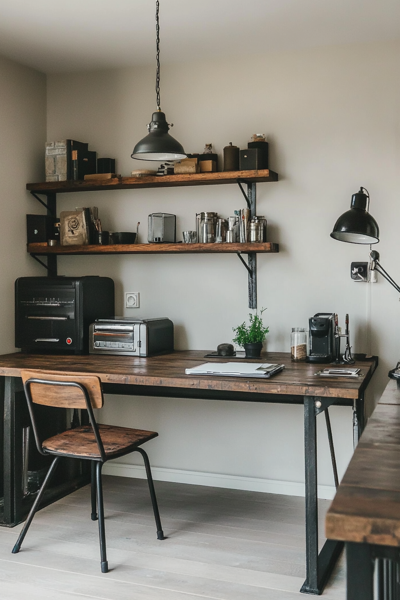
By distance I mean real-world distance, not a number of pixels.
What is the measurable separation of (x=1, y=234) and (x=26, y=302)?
1.43 feet

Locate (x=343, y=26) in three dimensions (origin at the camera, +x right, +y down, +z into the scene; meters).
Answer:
(0.73, -1.39, 2.93)

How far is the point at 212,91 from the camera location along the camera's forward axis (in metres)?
3.45

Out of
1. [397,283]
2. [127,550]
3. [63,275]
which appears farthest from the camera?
[63,275]

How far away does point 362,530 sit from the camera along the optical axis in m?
1.00

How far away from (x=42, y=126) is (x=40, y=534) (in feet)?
8.24

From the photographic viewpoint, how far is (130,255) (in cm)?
366

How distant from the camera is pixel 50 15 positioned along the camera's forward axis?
286 centimetres

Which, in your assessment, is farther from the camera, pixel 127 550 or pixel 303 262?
pixel 303 262

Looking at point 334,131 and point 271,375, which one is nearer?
point 271,375

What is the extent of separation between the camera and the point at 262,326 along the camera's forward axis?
11.1 ft

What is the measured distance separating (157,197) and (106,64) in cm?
89

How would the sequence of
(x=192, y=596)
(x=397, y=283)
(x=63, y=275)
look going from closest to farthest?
(x=192, y=596) < (x=397, y=283) < (x=63, y=275)

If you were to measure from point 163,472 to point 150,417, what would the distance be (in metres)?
0.35

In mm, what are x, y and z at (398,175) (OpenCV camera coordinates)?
(1060, -664, 3078)

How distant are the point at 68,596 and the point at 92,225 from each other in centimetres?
208

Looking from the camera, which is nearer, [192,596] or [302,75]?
[192,596]

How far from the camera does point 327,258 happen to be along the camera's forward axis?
10.6 feet

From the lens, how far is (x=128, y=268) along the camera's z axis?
3670 mm

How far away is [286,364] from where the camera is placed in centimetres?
285

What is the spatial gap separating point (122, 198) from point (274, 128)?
1044 millimetres

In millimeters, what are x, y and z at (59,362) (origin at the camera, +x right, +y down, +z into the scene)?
(-741, 329, 3041)

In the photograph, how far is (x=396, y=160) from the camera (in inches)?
121
